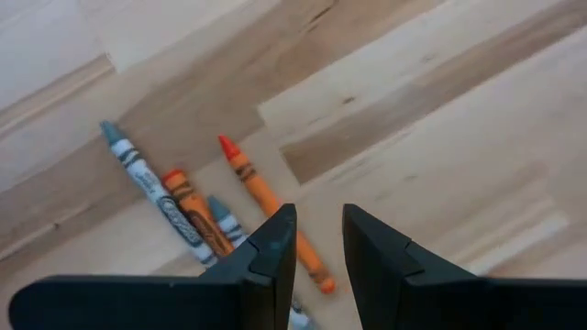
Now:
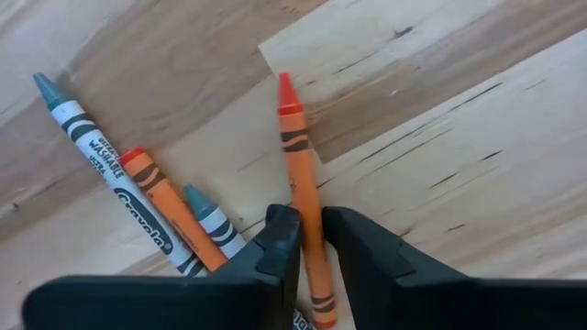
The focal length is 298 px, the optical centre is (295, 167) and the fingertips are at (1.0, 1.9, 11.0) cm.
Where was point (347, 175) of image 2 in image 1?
[316, 193]
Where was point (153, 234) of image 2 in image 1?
[183, 233]
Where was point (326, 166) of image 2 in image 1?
[302, 187]
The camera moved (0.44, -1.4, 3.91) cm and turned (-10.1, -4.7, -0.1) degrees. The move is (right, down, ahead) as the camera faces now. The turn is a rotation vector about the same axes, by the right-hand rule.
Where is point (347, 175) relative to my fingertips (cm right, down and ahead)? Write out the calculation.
Same point in image 1: (316, 193)
Lens distortion: small
Without the rotation = (316, 193) rotated by (10.1, 4.7, 0.1) degrees = (341, 140)
Parallax in y = 140 - 175 = -35 px
Pixels from centre = 140 - 167 = -27 px
Depth = (focal length * move down - pixels from centre * move ahead) / parallax = (298 * (-1.4) - (-27) * 3.91) / (-35) = (-417.2 - (-105.57)) / (-35) = -311.63 / (-35) = 8.9 cm
Right of the camera = (x - centre x) * depth / focal length = (347 - 295) * 8.9 / 298 = 1.6 cm
Down from the camera = (y - centre y) * depth / focal length = (175 - 167) * 8.9 / 298 = 0.2 cm
From the fingertips = (right, down, depth) - fingertips = (1.6, 0.2, 8.9) - (1.0, 1.9, 11.0) = (0.6, -1.7, -2.1) cm
Between the fingers? no
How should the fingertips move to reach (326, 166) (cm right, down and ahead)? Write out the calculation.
Same point in image 1: (302, 187)
Lens distortion: small
Without the rotation = (302, 187) rotated by (10.1, 4.7, 0.1) degrees = (327, 134)
Parallax in y = 134 - 166 = -32 px
Pixels from centre = 134 - 167 = -33 px
Depth = (focal length * move down - pixels from centre * move ahead) / parallax = (298 * (-1.4) - (-33) * 3.91) / (-32) = (-417.2 - (-129.03)) / (-32) = -288.17 / (-32) = 9.0 cm
Right of the camera = (x - centre x) * depth / focal length = (326 - 295) * 9.0 / 298 = 0.9 cm
Down from the camera = (y - centre y) * depth / focal length = (166 - 167) * 9.0 / 298 = 0.0 cm
From the fingertips = (right, down, depth) - fingertips = (0.9, 0.0, 9.0) - (1.0, 1.9, 11.0) = (-0.1, -1.9, -2.0) cm
Between the fingers? no
